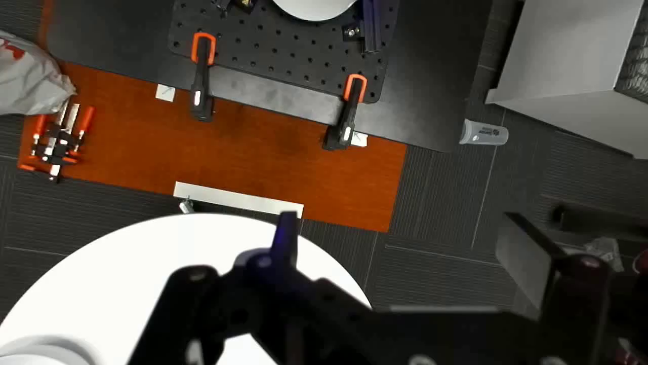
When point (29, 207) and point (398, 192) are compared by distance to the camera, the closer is point (29, 207).
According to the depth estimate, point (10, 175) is 113.2 centimetres from the camera.
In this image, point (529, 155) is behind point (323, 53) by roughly 105.8 centimetres.
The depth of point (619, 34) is 104.5 centimetres.
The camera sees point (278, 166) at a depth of 131.6 centimetres.
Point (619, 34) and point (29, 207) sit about 181.6 centimetres from each other.
